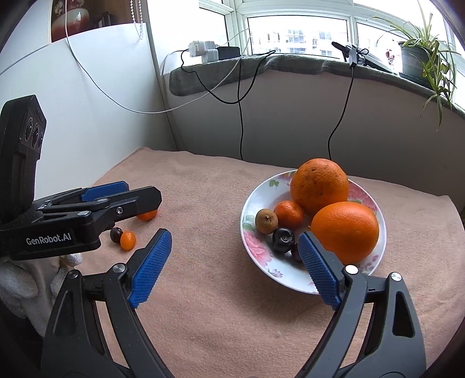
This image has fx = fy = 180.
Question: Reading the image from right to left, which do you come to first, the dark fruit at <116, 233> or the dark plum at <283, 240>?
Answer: The dark plum.

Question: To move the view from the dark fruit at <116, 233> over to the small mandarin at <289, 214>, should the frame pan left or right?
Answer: Right.

